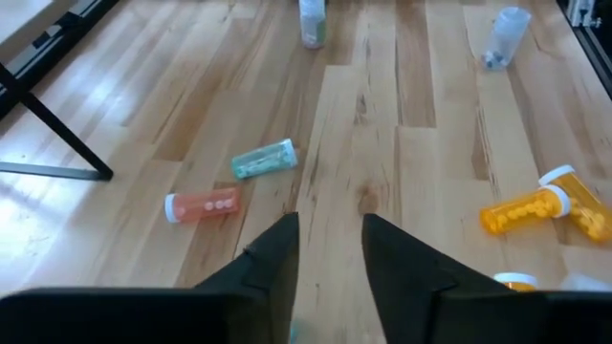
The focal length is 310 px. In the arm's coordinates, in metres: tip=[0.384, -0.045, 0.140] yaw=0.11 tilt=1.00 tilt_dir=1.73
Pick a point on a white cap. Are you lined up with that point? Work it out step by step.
White cap: pixel (566, 168)
Going straight down, the gripper lands at: (340, 322)
Error right in the image ≈ 0.196 m
Error up in the image ≈ 0.106 m
Image right, in the arm's axes = (cos(yaw), sin(yaw)) = (cos(0.11), sin(0.11)) = (0.994, 0.110)
Image up, in the arm's axes = (-sin(yaw), cos(yaw)) = (-0.110, 0.994)
Move = error right × image right + error up × image up = 0.196 × (0.994, 0.110) + 0.106 × (-0.110, 0.994) = (0.183, 0.127) m
Goal = tip + move = (0.384, -0.045) + (0.183, 0.127) = (0.567, 0.082) m
Distance to move = √(0.183² + 0.127²) = 0.223 m
Lined up (within 0.02 m)? 0.223 ≥ 0.02, so no
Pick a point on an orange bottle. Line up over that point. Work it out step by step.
Orange bottle: pixel (187, 208)
Going straight down, the gripper lands at: (340, 322)
Error right in the image ≈ -0.132 m
Error up in the image ≈ 0.093 m
Image right, in the arm's axes = (cos(yaw), sin(yaw)) = (cos(0.11), sin(0.11)) = (0.994, 0.110)
Image up, in the arm's axes = (-sin(yaw), cos(yaw)) = (-0.110, 0.994)
Move = error right × image right + error up × image up = -0.132 × (0.994, 0.110) + 0.093 × (-0.110, 0.994) = (-0.141, 0.078) m
Goal = tip + move = (0.384, -0.045) + (-0.141, 0.078) = (0.243, 0.033) m
Distance to move = √((-0.141)² + 0.078²) = 0.161 m
Lined up already (within 0.02 m)? 0.161 ≥ 0.02, so no
